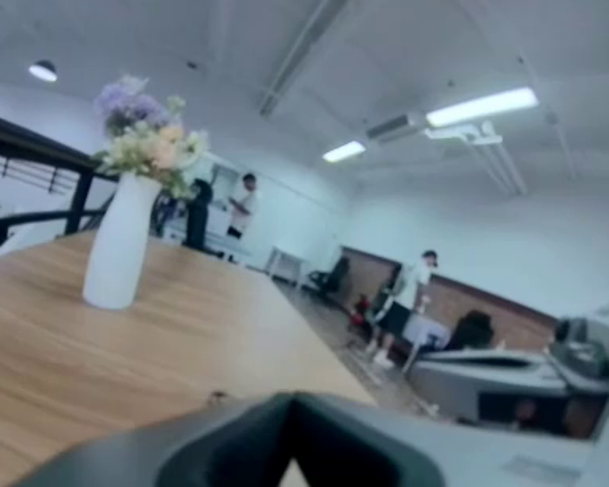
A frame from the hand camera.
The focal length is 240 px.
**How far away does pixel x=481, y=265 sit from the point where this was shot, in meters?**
2.846 m

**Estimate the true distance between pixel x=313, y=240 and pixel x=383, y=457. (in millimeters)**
5651 mm

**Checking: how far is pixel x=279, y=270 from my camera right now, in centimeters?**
535.3 cm

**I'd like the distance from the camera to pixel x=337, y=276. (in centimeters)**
507.4 cm

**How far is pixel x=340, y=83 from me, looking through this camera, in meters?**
3.308 m

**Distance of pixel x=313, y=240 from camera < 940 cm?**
yes

